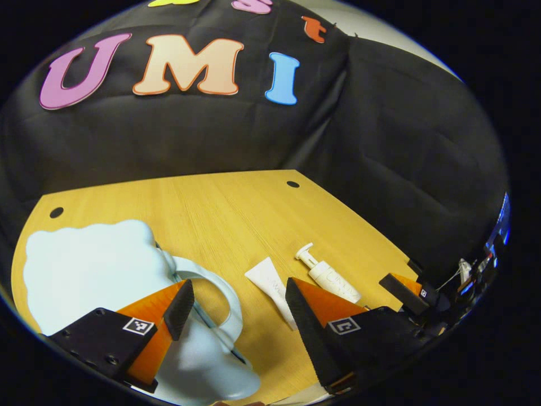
Q: Tell me the distance from the viewpoint to the surface at [106, 170]. No need to be exact. Use a full sentence.
A: The surface at [106, 170] lies at roughly 40 cm from the camera.
Q: Give the depth of the wooden table at [230, 214] relative to the camera. No need to be exact. Use a full sentence.
A: The range from the camera to the wooden table at [230, 214] is 44 cm.
Q: Which one is deeper in the image, the white pump bottle at [329, 276] or the surface at [219, 245]? Use a full sentence.
A: Between the surface at [219, 245] and the white pump bottle at [329, 276], the more distant from the lens is the surface at [219, 245].
